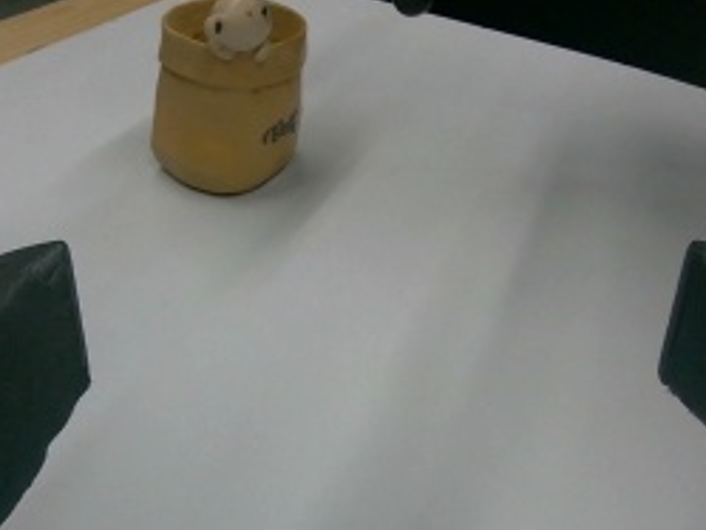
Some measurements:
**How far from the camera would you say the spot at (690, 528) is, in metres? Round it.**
Around 0.22 m

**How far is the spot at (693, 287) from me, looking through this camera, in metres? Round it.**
Around 0.08 m

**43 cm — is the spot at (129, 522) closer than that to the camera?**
Yep

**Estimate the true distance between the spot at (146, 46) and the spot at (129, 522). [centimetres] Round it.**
Around 38 cm

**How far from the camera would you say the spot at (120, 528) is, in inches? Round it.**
Around 7 in

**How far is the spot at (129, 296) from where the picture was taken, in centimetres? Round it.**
Around 27 cm

